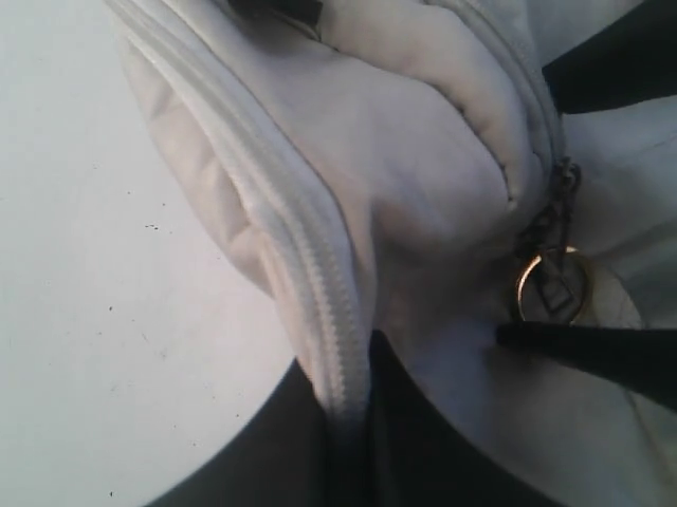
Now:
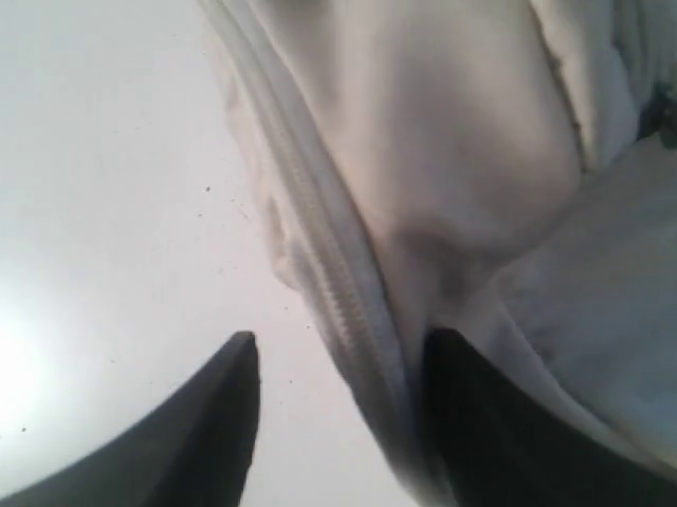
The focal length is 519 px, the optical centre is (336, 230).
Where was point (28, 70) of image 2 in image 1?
out of view
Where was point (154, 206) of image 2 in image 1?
[55, 329]
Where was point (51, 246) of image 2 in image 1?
out of view
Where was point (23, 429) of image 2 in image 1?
out of view
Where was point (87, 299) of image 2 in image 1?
out of view
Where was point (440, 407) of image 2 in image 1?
on the gripper
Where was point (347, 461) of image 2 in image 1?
out of view
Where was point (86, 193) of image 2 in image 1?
out of view
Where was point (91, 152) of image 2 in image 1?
out of view
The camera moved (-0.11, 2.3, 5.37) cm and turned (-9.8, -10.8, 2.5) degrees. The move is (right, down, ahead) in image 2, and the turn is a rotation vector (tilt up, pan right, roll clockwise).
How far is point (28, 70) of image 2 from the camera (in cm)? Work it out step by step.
Same point in image 1: out of view, so can't triangulate
Depth by eye ~ 35.3 cm
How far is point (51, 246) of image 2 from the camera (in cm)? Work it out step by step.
Same point in image 1: out of view, so can't triangulate
Depth by eye ~ 33.8 cm
